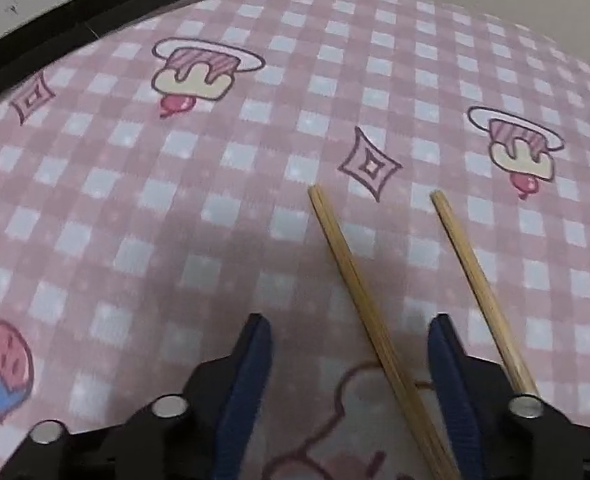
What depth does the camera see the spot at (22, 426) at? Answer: About 4 in from the camera.
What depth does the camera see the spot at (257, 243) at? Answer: About 6 in from the camera.
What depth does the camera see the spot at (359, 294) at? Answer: About 5 in from the camera.
